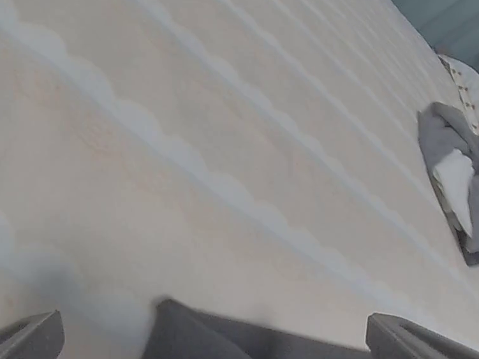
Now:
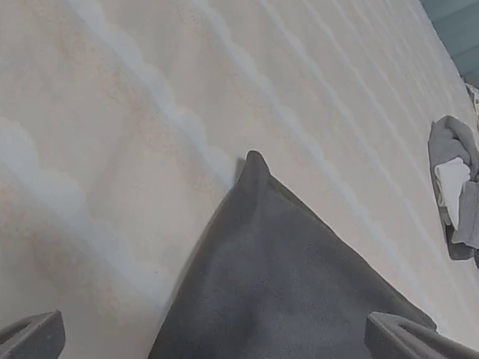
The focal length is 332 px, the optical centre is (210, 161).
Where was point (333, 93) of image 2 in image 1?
[287, 123]
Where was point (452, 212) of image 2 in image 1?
[462, 217]
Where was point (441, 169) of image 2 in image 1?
[440, 169]
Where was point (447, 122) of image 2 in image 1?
[434, 109]
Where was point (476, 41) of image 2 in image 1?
[441, 7]
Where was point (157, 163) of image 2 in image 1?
out of view
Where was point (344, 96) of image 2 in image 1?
[304, 121]
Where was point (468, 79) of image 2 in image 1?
[440, 49]
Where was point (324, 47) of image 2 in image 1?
[267, 61]
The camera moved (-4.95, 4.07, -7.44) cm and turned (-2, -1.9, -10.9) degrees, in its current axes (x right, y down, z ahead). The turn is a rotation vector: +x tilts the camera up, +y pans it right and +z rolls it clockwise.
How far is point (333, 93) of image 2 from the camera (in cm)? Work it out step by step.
Match in image 1: (287, 123)
Lens distortion: too large to triangulate
Depth by eye ≈ 29.4 cm
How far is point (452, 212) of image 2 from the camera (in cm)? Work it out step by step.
Match in image 1: (462, 217)
Lens distortion: too large to triangulate
Depth by eye ≈ 40.8 cm
